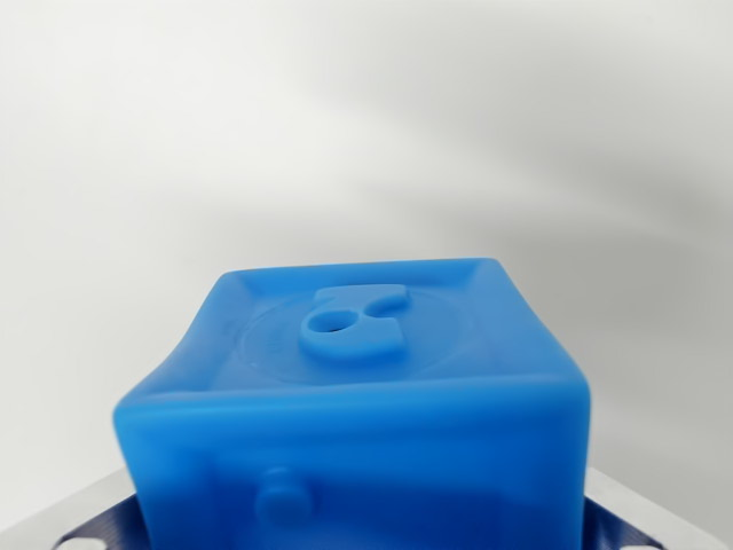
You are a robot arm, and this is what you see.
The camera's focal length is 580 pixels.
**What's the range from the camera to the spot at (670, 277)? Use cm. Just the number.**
24.3

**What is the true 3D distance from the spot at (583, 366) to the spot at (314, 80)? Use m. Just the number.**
0.164

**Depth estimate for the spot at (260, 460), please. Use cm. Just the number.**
7.5

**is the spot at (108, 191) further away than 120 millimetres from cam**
yes

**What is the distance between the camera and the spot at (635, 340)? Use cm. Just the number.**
25.1

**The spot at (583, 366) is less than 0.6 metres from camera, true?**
yes

